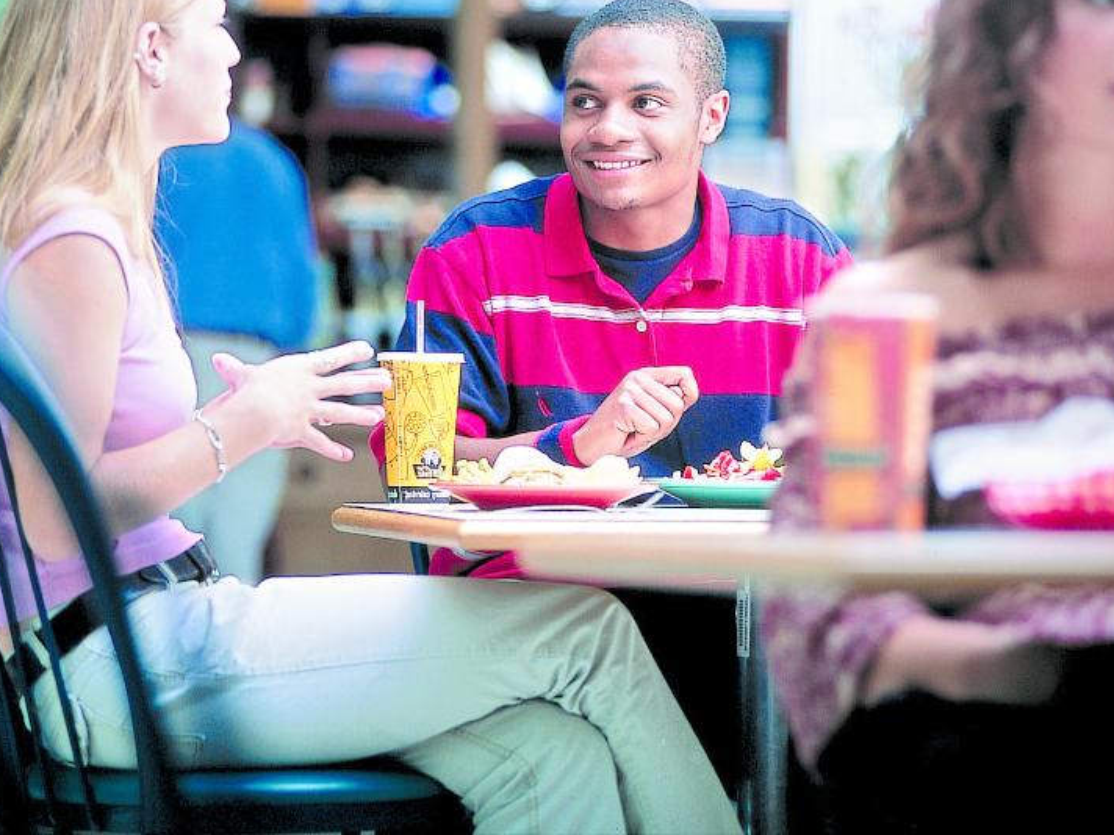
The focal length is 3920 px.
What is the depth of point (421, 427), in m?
3.900
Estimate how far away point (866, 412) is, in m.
3.128
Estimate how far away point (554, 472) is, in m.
3.788
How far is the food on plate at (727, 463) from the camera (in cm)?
405.7
